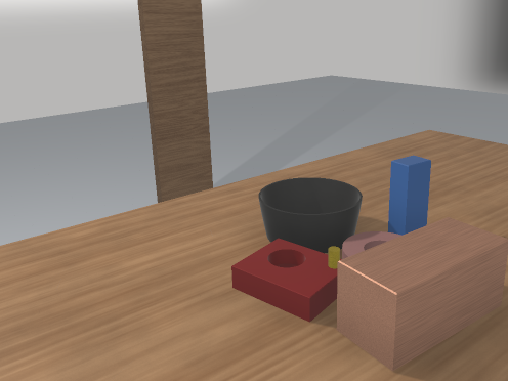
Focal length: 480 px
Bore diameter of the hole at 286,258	3 centimetres
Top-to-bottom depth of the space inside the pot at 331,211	4 centimetres
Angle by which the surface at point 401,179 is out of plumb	0 degrees
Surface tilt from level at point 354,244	0 degrees
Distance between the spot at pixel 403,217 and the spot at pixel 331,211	9 centimetres
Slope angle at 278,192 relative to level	82 degrees
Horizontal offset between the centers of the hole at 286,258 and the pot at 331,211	9 centimetres
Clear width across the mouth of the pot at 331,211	10 centimetres
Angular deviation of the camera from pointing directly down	69 degrees
